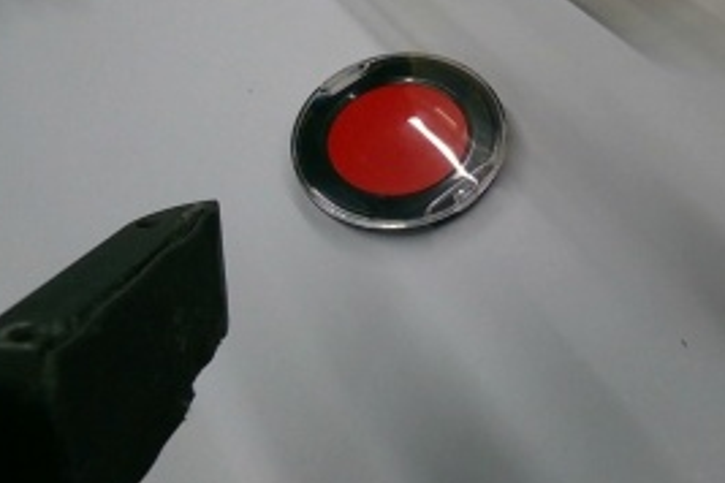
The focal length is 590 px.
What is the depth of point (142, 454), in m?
0.066
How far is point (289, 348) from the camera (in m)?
0.145
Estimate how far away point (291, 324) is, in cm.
14.8
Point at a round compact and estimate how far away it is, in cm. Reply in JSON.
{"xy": [397, 134], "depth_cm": 17.1}
